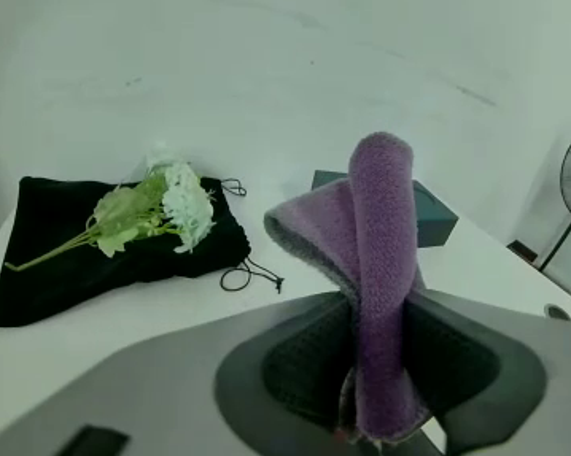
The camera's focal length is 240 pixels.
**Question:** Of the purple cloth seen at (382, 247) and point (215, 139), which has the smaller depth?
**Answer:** the purple cloth seen at (382, 247)

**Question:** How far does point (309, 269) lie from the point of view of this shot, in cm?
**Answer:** 33.9 cm

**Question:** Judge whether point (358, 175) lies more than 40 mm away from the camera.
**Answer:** yes

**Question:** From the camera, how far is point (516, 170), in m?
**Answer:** 0.811 m

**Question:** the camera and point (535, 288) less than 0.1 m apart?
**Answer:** no

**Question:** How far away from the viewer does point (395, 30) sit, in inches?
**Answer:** 12.9 in

